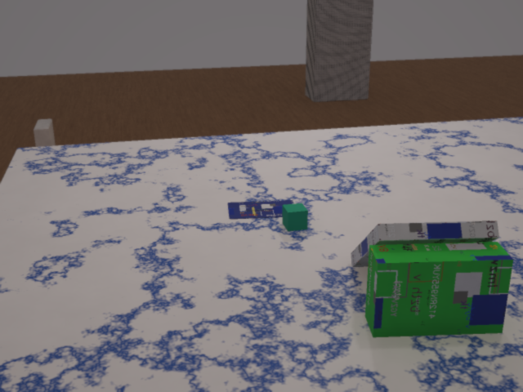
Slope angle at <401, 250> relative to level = 0 degrees
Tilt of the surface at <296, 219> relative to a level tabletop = 90 degrees
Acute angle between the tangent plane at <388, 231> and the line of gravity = 37 degrees
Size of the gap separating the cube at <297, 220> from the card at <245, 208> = 1.6 cm
